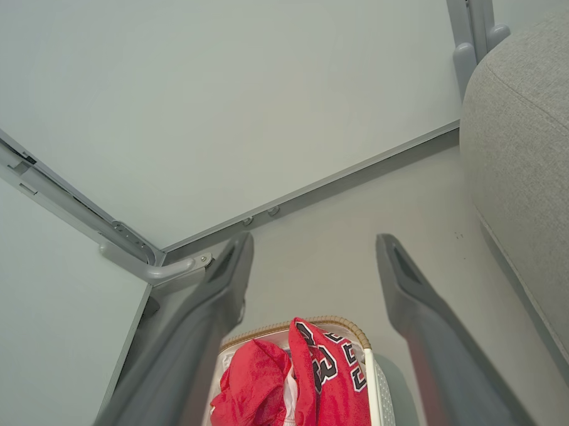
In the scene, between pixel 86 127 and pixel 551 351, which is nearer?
pixel 551 351

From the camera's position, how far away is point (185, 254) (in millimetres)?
1002

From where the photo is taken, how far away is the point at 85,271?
739mm

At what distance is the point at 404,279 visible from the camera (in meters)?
0.09

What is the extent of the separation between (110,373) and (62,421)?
0.12 m

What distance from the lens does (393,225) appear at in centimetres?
66.0

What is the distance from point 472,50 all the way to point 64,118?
33.34 inches

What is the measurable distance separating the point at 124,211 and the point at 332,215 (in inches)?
22.63

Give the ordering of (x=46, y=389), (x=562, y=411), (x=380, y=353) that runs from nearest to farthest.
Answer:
(x=562, y=411)
(x=380, y=353)
(x=46, y=389)

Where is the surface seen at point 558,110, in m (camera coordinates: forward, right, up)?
(0.235, 0.224, 0.084)

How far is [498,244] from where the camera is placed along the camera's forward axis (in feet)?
1.29

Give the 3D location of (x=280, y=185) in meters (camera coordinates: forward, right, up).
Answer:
(0.800, -0.009, 0.071)

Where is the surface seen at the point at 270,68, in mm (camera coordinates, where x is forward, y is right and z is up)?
(608, -28, 282)

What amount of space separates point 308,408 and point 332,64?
1.891ft

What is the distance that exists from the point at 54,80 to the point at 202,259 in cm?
50.1

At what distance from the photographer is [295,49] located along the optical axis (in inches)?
22.94

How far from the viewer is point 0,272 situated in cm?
59.5

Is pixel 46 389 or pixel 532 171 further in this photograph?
pixel 46 389

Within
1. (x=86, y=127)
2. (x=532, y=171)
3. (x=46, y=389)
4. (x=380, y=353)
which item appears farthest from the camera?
(x=86, y=127)

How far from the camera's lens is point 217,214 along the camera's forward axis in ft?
2.88

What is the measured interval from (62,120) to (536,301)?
2.972 feet

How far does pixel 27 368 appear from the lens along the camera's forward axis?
1.887 feet

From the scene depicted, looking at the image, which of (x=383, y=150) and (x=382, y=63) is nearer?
(x=382, y=63)
